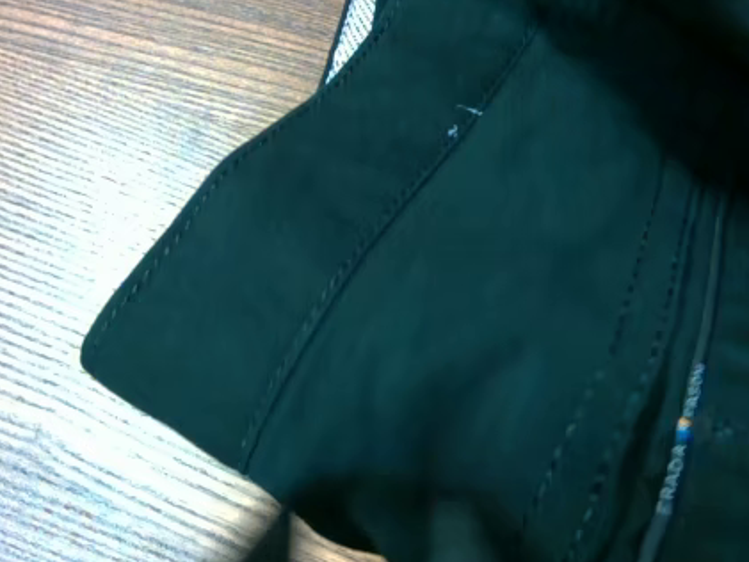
Question: What's the fingertip-to-target distance if the target is the fabric at (532, 310)? In cm, please. No need to be exact. Format: JSON
Answer: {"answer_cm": 7}

